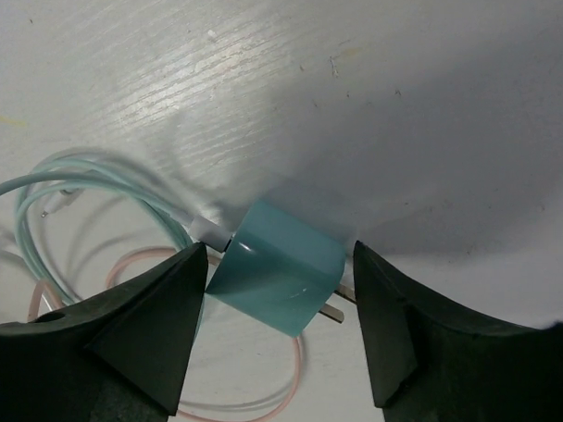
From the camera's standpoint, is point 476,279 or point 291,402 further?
point 291,402

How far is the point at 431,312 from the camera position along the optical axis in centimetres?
8.0

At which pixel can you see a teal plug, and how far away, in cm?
[277,280], 13.2 cm

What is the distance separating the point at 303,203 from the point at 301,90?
0.044 meters

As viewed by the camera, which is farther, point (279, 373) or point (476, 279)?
point (279, 373)

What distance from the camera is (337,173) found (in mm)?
138

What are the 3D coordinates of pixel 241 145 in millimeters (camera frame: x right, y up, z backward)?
(-16, 25, -141)

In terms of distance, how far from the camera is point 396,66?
117 millimetres

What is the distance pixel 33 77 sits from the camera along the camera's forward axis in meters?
0.145

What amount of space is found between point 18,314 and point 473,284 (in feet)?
0.804

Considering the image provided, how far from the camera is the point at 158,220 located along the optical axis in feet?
0.540

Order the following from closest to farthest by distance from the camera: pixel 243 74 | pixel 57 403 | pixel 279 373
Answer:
pixel 57 403
pixel 243 74
pixel 279 373

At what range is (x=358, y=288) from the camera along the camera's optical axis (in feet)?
0.445

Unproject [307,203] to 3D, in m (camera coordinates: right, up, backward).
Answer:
(0.011, 0.003, -0.146)

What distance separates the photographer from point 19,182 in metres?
0.170

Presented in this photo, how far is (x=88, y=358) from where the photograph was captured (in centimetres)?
6.7

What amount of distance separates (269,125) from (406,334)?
0.087 metres

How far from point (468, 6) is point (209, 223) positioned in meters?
0.119
